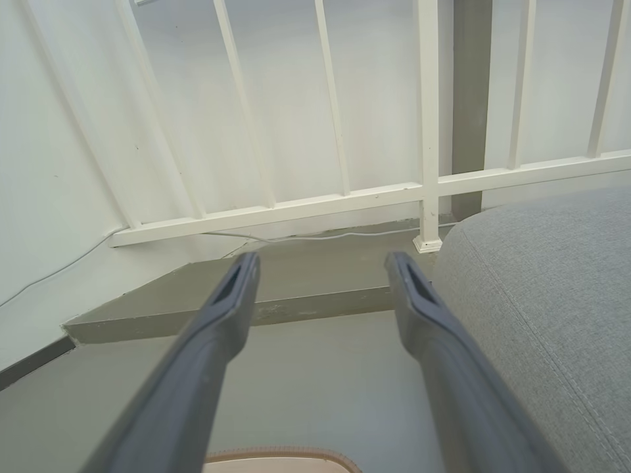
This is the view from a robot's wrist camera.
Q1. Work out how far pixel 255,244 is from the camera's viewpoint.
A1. Measured from the camera, pixel 255,244 is 104.5 centimeters away.

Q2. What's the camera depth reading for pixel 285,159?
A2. The scene depth at pixel 285,159 is 98.9 centimeters.

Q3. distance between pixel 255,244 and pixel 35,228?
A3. The vector from pixel 255,244 to pixel 35,228 has a length of 56.5 centimeters.

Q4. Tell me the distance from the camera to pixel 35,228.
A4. As far as I can tell, pixel 35,228 is 73.8 centimeters from the camera.

